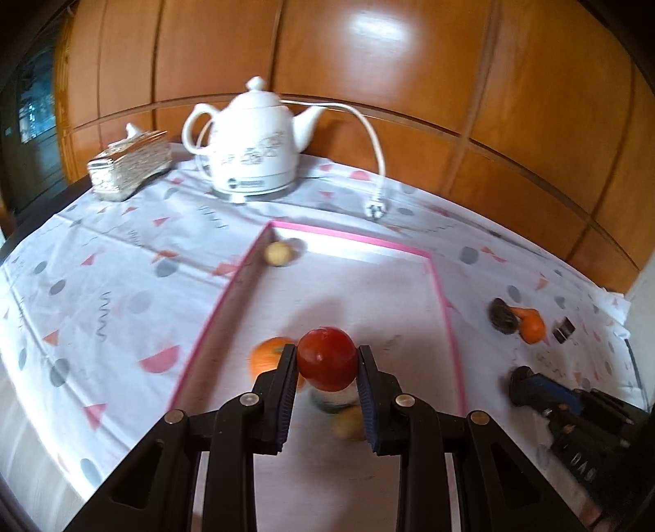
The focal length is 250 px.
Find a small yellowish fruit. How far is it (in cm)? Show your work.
Position in the image: (278, 253)
Edges: (266, 262), (290, 245)
Size in the image = √((290 − 266)² + (262 − 245)²) = 29 px
Physical size ≈ 2.9 cm
Depth = focal length × physical size / size in the image = 250 × 2.9 / 29 = 25.0 cm
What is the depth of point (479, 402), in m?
0.176
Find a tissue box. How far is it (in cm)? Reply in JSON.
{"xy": [129, 165], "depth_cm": 32.6}
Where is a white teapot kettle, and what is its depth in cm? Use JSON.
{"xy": [249, 139], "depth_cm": 29.6}
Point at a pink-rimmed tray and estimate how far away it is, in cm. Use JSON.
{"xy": [347, 238], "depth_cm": 27.4}
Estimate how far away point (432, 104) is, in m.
0.330
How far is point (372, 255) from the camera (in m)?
0.281
